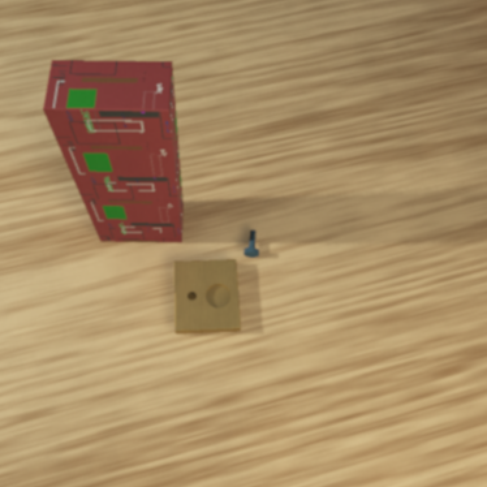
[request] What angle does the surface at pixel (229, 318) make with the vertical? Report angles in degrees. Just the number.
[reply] 90
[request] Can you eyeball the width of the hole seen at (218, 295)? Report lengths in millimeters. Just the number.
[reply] 22
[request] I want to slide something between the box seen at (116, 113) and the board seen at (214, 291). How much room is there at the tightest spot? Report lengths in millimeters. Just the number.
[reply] 23
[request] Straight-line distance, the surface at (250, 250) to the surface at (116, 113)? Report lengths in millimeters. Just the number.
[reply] 214
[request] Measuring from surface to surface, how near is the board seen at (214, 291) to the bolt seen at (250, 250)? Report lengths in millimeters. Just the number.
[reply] 10
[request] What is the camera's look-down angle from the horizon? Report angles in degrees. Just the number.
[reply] 67
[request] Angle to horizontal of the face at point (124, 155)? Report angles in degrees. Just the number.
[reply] 90
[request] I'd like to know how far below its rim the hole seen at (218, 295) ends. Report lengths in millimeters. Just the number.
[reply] 4
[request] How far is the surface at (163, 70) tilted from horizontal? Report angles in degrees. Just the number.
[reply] 1
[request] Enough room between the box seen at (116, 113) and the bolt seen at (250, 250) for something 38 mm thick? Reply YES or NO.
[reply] YES
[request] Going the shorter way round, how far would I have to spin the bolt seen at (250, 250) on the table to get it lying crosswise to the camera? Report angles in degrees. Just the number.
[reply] 86
